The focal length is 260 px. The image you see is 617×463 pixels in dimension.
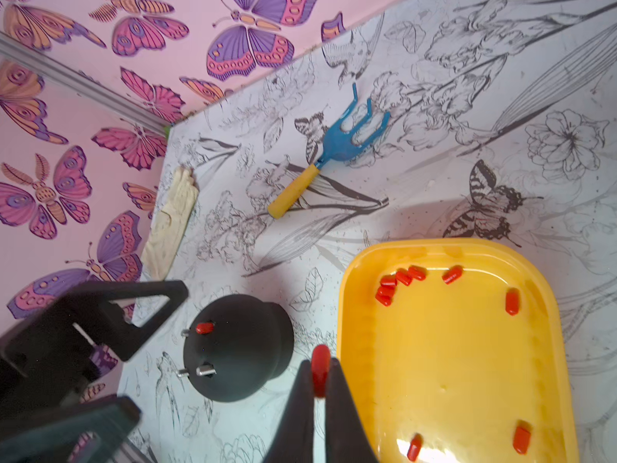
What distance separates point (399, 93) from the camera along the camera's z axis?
1.111 ft

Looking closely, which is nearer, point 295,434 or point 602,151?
point 295,434

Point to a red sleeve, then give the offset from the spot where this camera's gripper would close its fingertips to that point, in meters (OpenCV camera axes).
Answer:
(205, 328), offset (-0.118, 0.051, 0.199)

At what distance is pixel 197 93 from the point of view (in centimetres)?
65.2

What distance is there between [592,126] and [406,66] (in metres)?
0.208

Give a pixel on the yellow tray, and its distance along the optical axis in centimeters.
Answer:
(455, 361), 24.6 centimeters

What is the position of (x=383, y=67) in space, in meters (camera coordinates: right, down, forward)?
(0.107, -0.217, 0.361)

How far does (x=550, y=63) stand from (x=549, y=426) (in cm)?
30.0

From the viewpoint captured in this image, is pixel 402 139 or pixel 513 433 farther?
pixel 402 139

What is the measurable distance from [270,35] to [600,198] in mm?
518

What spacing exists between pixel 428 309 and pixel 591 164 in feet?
0.603

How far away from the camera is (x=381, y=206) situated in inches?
12.73

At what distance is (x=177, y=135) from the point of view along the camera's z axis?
0.720m

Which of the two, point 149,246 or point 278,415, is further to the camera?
point 149,246

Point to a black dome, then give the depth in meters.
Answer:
(235,349), 0.292 meters

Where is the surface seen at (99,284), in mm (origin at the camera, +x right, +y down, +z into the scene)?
(-156, 37, 201)

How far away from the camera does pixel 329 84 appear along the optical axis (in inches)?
16.50

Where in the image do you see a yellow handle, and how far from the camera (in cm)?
(294,191), 39.4 cm

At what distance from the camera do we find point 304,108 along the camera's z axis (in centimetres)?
44.3

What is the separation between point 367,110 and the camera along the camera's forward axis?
364 millimetres

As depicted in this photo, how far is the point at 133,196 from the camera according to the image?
73.8cm
